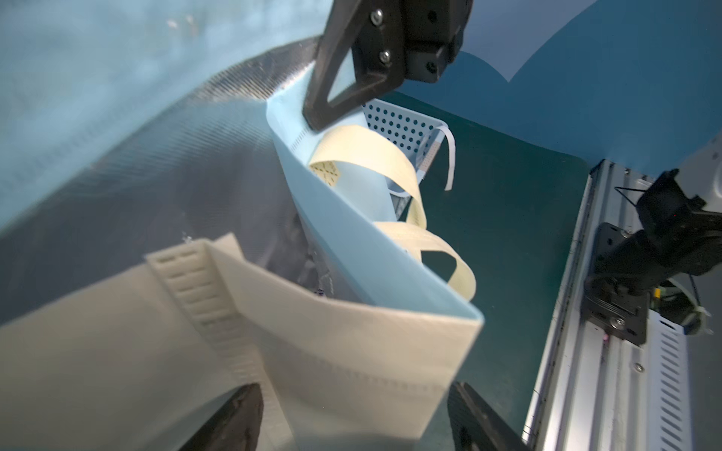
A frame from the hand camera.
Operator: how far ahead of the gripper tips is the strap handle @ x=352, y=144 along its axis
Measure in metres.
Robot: About 0.099 metres
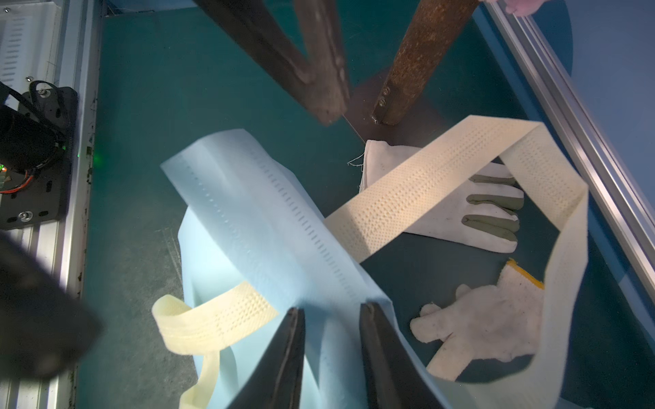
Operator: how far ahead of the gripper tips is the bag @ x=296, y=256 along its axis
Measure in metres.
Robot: About 0.008 metres
